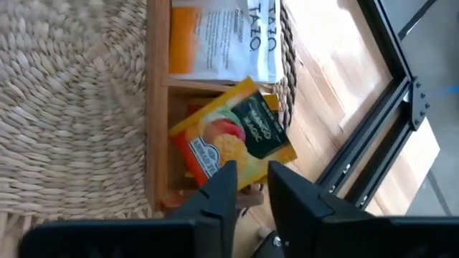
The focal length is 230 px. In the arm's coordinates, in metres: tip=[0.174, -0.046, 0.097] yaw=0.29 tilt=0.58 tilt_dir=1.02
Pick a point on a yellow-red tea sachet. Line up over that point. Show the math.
Yellow-red tea sachet: at (236, 136)
Spot straight below the gripper: (213, 157)
Error right in the picture ≈ 0.014 m
Error up in the picture ≈ 0.015 m
Picture right, in the arm's axes = (cos(yaw), sin(yaw)) = (cos(0.29), sin(0.29)) = (0.958, 0.286)
Picture up, in the arm's axes = (-sin(yaw), cos(yaw)) = (-0.286, 0.958)
Move = error right * picture right + error up * picture up = 0.014 * (0.958, 0.286) + 0.015 * (-0.286, 0.958) = (0.009, 0.018) m
Goal = tip + move = (0.174, -0.046) + (0.009, 0.018) = (0.183, -0.028) m
Length of the move = sqrt(0.009^2 + 0.018^2) = 0.02012 m
Lined up before moving (within 0.02 m)? 0.02012 >= 0.02, so no
